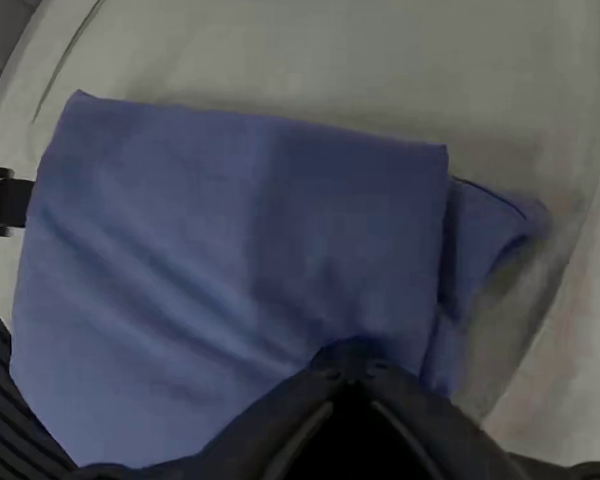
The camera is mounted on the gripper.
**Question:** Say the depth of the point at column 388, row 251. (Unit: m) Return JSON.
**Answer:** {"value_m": 0.108}

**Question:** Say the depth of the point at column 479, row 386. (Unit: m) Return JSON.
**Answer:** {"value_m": 0.100}

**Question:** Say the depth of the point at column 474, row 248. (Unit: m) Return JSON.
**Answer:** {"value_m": 0.102}

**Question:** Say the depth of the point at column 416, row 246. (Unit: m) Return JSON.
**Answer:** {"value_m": 0.105}

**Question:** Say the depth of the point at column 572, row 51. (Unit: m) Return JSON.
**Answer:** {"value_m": 0.095}

